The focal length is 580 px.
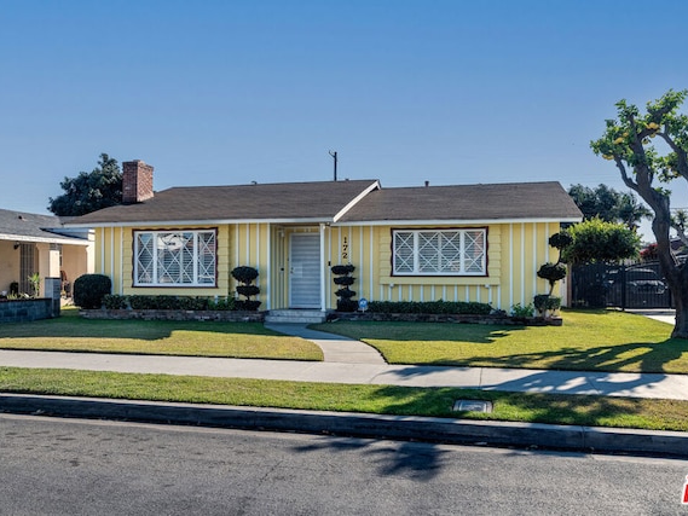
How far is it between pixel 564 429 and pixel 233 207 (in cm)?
1367

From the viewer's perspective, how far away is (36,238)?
72.5 ft

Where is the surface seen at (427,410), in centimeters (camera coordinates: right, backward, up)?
(94, -658, -172)

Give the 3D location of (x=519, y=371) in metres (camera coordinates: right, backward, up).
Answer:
(2.71, -8.96, -1.75)

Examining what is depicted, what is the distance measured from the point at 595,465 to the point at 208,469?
350cm

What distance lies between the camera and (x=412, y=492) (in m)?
4.63

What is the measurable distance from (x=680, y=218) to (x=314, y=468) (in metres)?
51.3

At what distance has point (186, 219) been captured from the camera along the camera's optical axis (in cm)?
1696

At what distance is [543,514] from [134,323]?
13.8 metres

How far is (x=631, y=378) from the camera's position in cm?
837

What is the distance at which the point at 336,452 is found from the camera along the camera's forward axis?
5.72 meters

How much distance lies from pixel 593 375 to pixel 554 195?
32.8 ft

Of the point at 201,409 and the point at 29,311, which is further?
the point at 29,311

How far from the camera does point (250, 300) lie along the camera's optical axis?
55.1 feet

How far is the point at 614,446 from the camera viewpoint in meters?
5.75

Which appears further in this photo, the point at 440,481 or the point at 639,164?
the point at 639,164

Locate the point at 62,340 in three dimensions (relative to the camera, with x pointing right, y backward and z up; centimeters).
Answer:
(-604, -1261, -176)

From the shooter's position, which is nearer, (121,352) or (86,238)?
(121,352)

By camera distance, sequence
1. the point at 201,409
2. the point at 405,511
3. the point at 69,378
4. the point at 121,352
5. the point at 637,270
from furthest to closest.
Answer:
the point at 637,270 → the point at 121,352 → the point at 69,378 → the point at 201,409 → the point at 405,511

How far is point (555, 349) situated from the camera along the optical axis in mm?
11141

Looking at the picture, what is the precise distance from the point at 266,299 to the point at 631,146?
10.3 meters

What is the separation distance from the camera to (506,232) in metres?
15.9

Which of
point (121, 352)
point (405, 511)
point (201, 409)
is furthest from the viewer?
point (121, 352)
